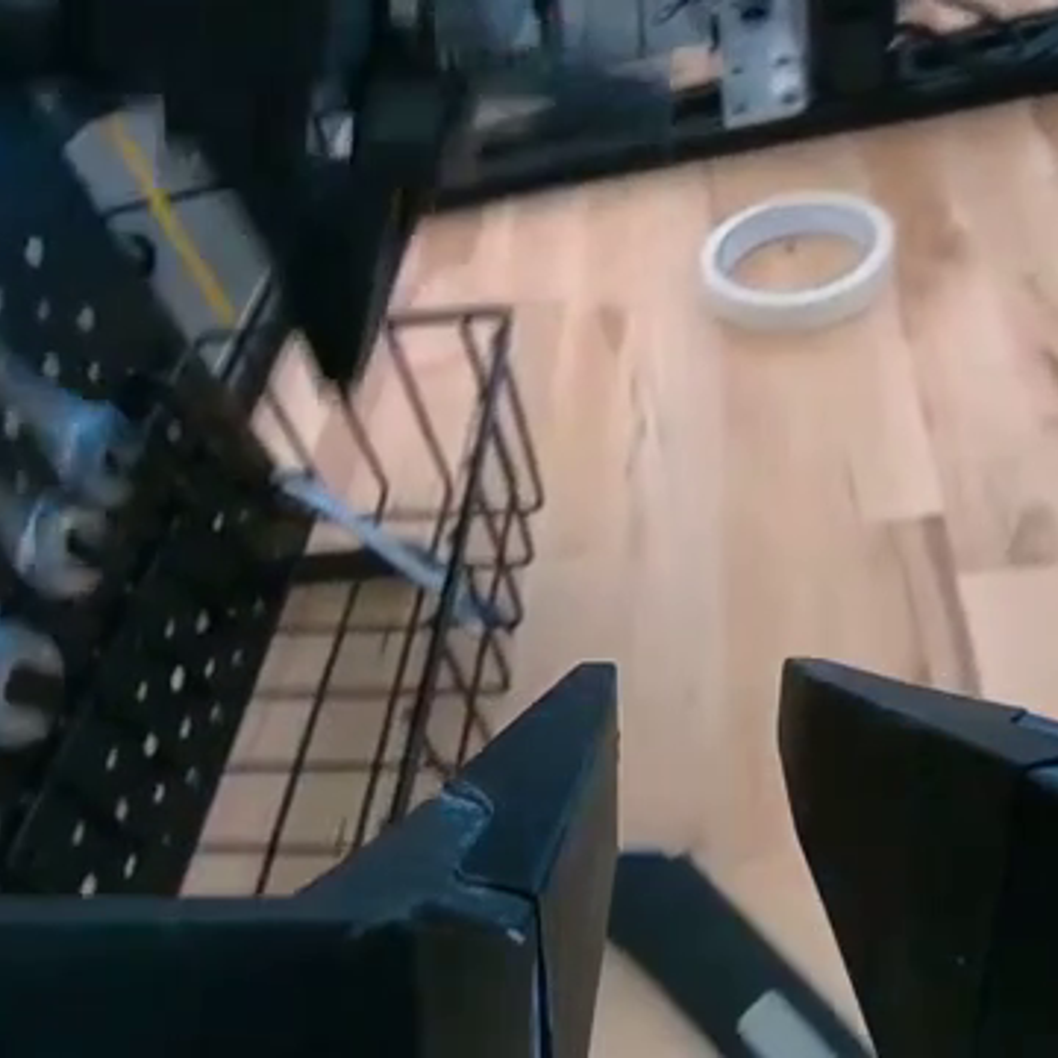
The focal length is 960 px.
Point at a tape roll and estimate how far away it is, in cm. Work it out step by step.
Pixel: (794, 216)
Endpoints: (700, 263), (889, 263)
Size in pixels = 889 − 700 = 189 px
Physical size ≈ 9.8 cm
Distance from the camera = focal length × physical size / size in pixels = 960 × 9.8 / 189 = 49.8 cm
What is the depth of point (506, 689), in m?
0.381
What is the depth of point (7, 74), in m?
0.231
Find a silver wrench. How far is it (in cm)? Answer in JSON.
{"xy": [83, 439], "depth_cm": 30.5}
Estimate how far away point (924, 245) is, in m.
0.503
